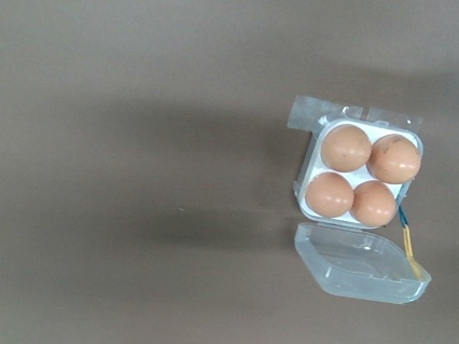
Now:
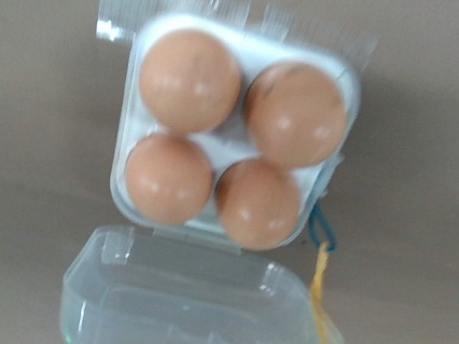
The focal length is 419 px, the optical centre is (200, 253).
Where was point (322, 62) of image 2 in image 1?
[404, 133]
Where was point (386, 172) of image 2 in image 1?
[430, 182]
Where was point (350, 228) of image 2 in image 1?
[411, 216]
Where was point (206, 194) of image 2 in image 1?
[352, 200]
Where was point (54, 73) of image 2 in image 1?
[260, 147]
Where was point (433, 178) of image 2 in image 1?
[455, 183]
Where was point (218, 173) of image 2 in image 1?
[353, 190]
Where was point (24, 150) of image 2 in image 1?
[236, 188]
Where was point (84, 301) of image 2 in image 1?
[314, 253]
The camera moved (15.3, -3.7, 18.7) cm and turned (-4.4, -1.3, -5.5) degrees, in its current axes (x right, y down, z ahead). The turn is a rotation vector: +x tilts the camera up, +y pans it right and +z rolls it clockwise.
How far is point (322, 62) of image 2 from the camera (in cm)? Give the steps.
In image 1: (404, 133)
Lens distortion: small
With the camera's turn undone = (404, 133) rotated by (4.4, 1.3, 5.5) degrees = (434, 117)
Disparity in x = 434 − 322 = 112 px
Pixels from centre = 434 − 200 = 234 px
Depth = (focal length × move right − pixels from centre × move ahead) ÷ disparity = (419 × 15.3 − 234 × 18.7) ÷ 112 = (6410.7 − 4375.8) ÷ 112 = 2034.9 ÷ 112 = 18.2 cm
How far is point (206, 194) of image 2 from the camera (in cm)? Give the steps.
In image 1: (352, 200)
Lens distortion: small
With the camera's turn undone = (352, 200) rotated by (4.4, 1.3, 5.5) degrees = (371, 182)
Disparity in x = 371 − 206 = 165 px
Pixels from centre = 371 − 200 = 171 px
Depth = (focal length × move right − pixels from centre × move ahead) ÷ disparity = (419 × 15.3 − 171 × 18.7) ÷ 165 = (6410.7 − 3197.7) ÷ 165 = 3213 ÷ 165 = 19.5 cm
